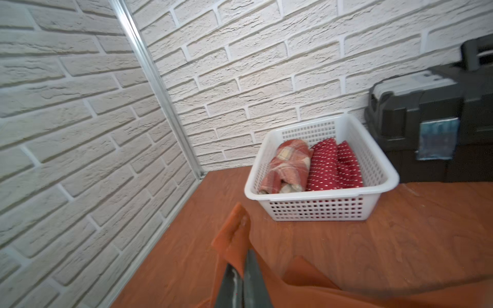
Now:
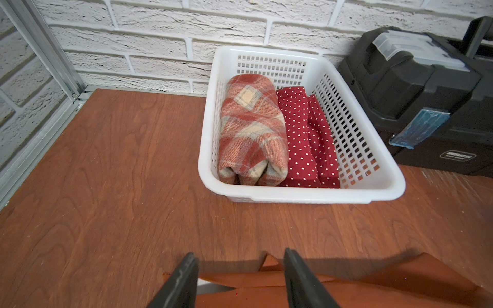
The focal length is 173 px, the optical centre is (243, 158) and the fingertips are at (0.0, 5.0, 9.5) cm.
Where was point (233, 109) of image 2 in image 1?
[274, 162]
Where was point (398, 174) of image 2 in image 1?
[391, 171]
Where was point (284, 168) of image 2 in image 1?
[295, 184]
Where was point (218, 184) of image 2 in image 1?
[253, 195]
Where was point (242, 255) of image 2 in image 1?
[280, 256]
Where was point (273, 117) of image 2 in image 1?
[298, 160]
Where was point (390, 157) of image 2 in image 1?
[387, 162]
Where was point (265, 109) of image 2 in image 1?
[296, 158]
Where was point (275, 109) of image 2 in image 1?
[303, 156]
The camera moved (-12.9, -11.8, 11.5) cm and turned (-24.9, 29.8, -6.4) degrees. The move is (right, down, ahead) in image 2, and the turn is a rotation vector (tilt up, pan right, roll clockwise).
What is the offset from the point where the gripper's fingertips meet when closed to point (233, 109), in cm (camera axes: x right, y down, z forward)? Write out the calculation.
Same point in image 1: (274, 162)
Lens distortion: small
Corrected for the turn = (274, 162) rotated by (24.9, -29.8, 6.4) degrees = (183, 77)
Parallax in x = 183 − 233 = -50 px
Pixels from centre = 183 − 243 = -60 px
Depth = (focal length × move right − pixels from centre × move ahead) ÷ parallax = (173 × (-12.9) − (-60) × 11.5) ÷ (-50) = (-2231.7 − (-690)) ÷ (-50) = -1541.7 ÷ (-50) = 30.8 cm
Right of the camera ≈ -1.7 cm
Down from the camera ≈ -8.1 cm
Offset = (right, down, depth) − fingertips = (-1.7, -8.1, 30.8) − (0.0, 5.0, 9.5) = (-1.7, -13.1, 21.3) cm
Between the fingers? no
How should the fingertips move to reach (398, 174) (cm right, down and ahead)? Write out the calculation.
Same point in image 1: (391, 171)
Lens distortion: small
Corrected for the turn = (391, 171) rotated by (24.9, -29.8, 6.4) degrees = (280, 107)
Parallax in x = 280 − 398 = -118 px
Pixels from centre = 280 − 243 = 37 px
Depth = (focal length × move right − pixels from centre × move ahead) ÷ parallax = (173 × (-12.9) − 37 × 11.5) ÷ (-118) = (-2231.7 − 425.5) ÷ (-118) = -2657.2 ÷ (-118) = 22.5 cm
Right of the camera ≈ 20.3 cm
Down from the camera ≈ 2.0 cm
Offset = (right, down, depth) − fingertips = (20.3, 2.0, 22.5) − (0.0, 5.0, 9.5) = (20.3, -3.0, 13.0) cm
Between the fingers? no
